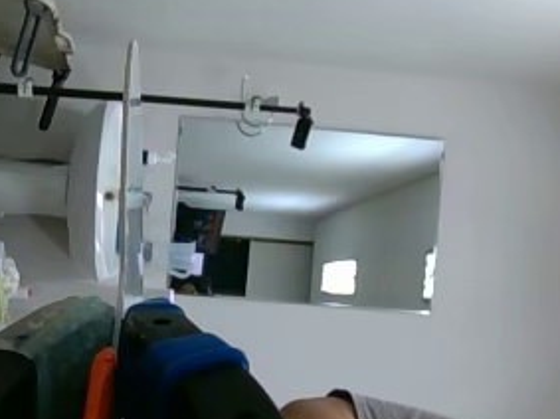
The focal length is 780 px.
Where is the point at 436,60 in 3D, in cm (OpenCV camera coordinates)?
(46.0, -44.0, 245.6)

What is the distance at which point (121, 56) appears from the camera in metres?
2.451

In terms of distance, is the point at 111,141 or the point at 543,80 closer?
the point at 111,141

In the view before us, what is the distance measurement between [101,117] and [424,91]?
41.04 inches

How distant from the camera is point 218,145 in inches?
103.68

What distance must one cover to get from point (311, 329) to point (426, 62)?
0.888 meters

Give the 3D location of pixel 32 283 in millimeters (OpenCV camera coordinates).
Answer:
(-791, 235, 2404)

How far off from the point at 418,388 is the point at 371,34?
3.600 ft

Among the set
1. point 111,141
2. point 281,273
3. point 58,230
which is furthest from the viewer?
point 281,273

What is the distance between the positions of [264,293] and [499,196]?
0.839m

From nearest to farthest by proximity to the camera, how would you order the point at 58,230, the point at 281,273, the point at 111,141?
the point at 111,141
the point at 58,230
the point at 281,273

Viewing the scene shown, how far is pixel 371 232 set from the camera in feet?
9.444

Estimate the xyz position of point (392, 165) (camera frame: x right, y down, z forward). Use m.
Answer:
(0.367, -0.141, 2.670)

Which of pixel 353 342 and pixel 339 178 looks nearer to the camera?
pixel 353 342

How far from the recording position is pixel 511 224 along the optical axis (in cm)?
255.5

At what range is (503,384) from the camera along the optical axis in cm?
250.8

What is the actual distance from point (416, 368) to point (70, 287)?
44.78 inches

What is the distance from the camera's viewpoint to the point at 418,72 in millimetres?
2552

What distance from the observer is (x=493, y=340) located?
2.519m

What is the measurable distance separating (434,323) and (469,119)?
65.3cm

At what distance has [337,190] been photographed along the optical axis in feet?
9.445

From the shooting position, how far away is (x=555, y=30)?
2.196 meters

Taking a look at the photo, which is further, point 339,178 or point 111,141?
point 339,178
